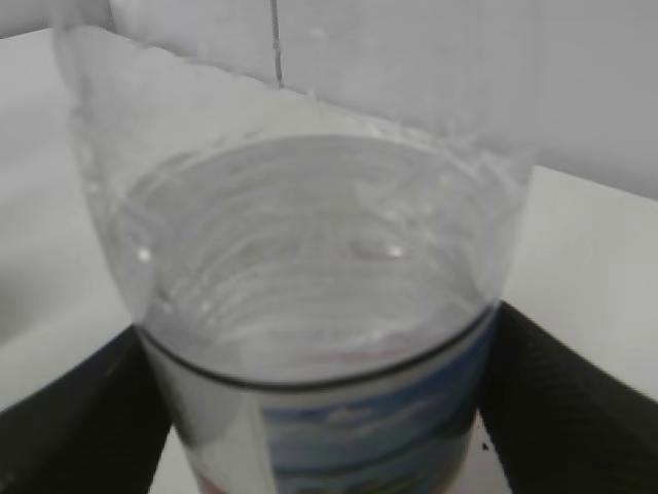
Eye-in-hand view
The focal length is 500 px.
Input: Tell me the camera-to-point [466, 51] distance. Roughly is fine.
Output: 36 centimetres or so.
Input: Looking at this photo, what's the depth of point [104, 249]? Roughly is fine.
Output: 28 centimetres from the camera.
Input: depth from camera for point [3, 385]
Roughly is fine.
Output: Depth: 20 centimetres.
